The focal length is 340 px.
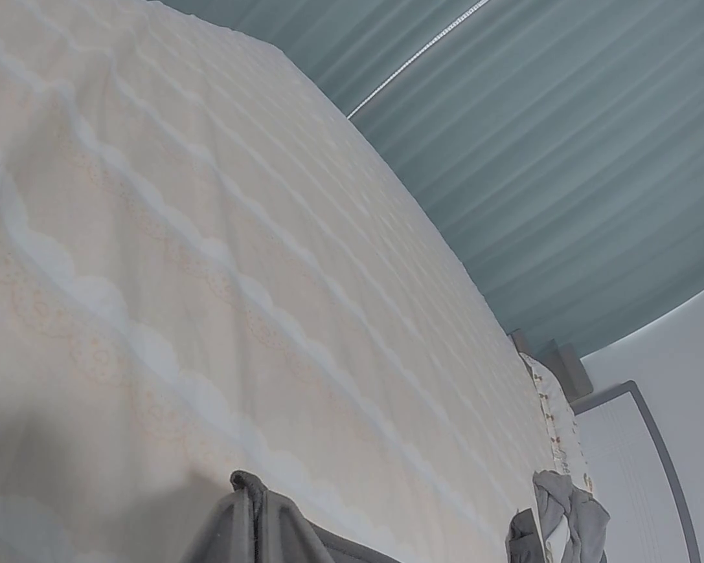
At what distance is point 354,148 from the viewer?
2.496 feet

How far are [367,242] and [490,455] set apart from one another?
0.32 metres

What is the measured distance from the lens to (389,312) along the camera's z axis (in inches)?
13.82

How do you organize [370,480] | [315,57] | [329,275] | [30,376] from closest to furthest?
[30,376] < [370,480] < [329,275] < [315,57]

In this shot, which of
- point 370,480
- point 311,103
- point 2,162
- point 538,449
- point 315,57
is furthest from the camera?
point 315,57

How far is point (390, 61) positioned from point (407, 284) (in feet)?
3.63

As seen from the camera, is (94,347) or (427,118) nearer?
(94,347)

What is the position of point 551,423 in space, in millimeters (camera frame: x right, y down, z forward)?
(771, 490, 1154)

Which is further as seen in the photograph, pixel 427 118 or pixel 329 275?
pixel 427 118

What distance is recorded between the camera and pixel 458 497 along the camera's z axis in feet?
0.91

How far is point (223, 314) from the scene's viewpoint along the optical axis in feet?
0.52

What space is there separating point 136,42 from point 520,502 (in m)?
0.78

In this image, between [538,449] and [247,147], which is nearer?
[247,147]

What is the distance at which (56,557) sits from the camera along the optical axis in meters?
0.05

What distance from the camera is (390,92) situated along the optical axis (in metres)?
1.25

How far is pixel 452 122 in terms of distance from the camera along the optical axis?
128.6 cm

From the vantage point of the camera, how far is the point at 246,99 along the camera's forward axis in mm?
392

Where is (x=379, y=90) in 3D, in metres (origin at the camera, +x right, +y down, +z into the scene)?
(0.136, -0.727, 1.246)

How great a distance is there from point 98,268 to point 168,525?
0.346 feet

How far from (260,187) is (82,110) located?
14.9 cm

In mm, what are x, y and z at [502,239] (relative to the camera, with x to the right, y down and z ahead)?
(662, -192, 1493)

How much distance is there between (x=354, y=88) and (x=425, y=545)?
54.85 inches

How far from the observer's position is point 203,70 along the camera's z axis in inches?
13.51
